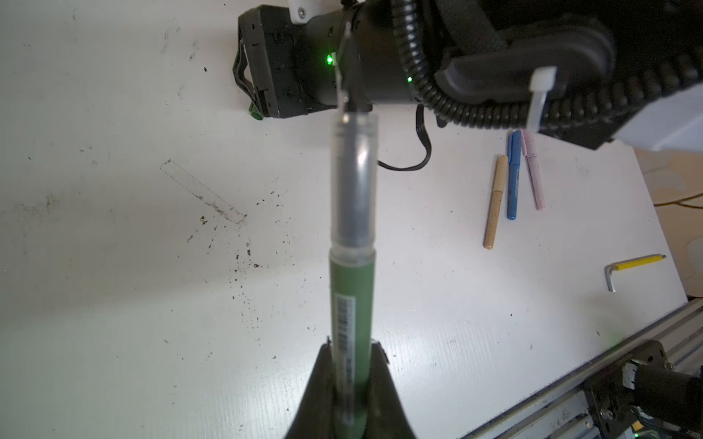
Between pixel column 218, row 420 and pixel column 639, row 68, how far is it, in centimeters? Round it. Around 32 centimeters.
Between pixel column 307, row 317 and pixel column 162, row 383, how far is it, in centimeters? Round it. Around 12 centimeters.
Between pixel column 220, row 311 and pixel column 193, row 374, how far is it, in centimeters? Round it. Around 5 centimeters.
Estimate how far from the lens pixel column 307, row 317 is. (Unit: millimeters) Around 243 millimeters.
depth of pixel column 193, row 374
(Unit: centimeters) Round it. Around 21 centimeters.
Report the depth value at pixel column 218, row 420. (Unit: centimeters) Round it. Around 21 centimeters.
